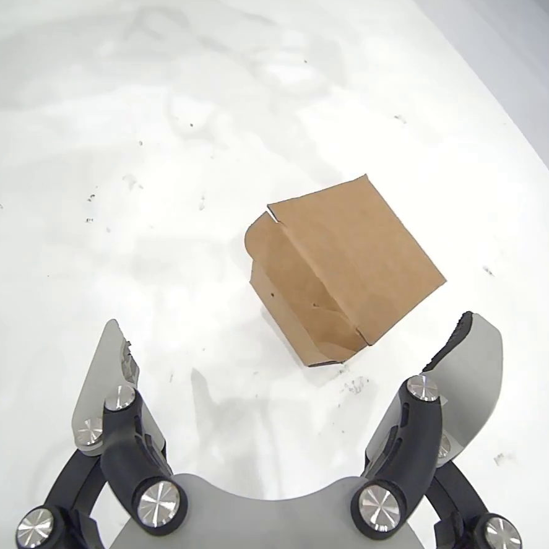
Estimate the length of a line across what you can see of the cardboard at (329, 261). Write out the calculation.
True span: about 8.3 cm
Endpoints: (283, 201), (384, 334)
Span in the image = sqrt((384 - 283)^2 + (334 - 201)^2) = 167 px
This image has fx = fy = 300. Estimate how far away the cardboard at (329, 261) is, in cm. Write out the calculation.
Distance from the camera = focal length * true span / span in the image = 300 * 8.3 / 167 = 14.9 cm
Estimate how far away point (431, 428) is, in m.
0.066
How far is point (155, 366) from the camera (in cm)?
21.9
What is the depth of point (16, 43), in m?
0.280
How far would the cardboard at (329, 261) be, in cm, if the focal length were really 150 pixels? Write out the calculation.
Distance from the camera = focal length * true span / span in the image = 150 * 8.3 / 167 = 7.5 cm
